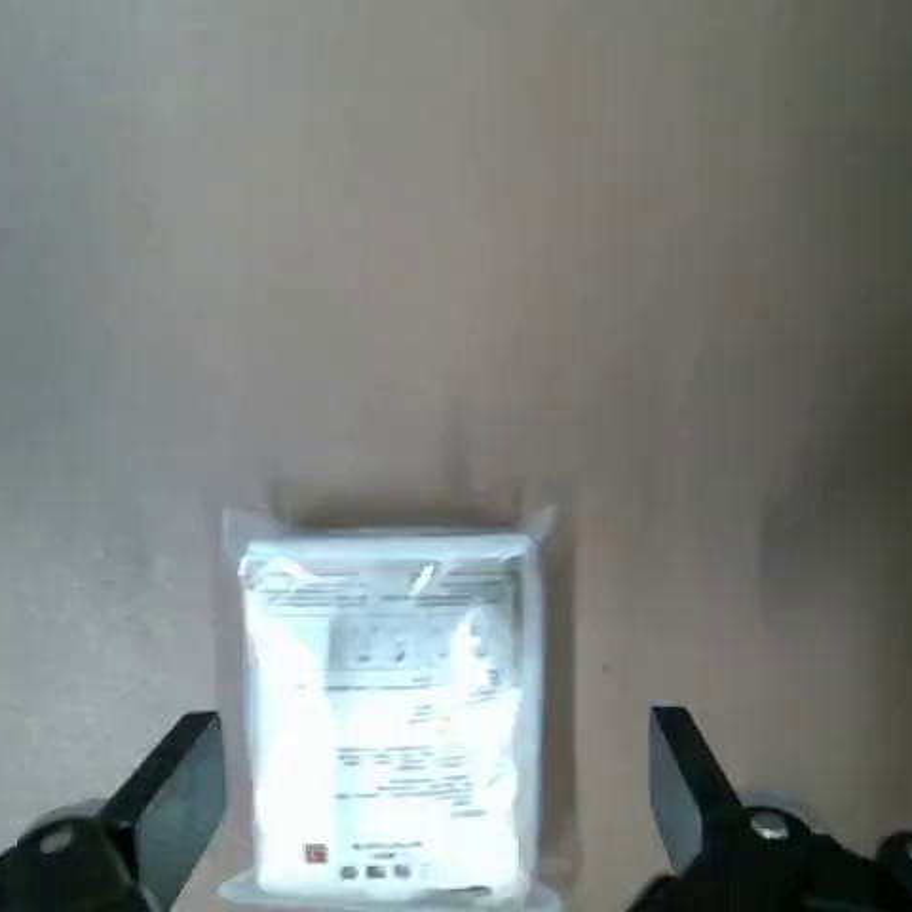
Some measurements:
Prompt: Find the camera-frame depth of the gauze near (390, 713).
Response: around 0.192 meters

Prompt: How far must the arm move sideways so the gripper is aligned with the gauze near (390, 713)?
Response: left by 0.016 meters

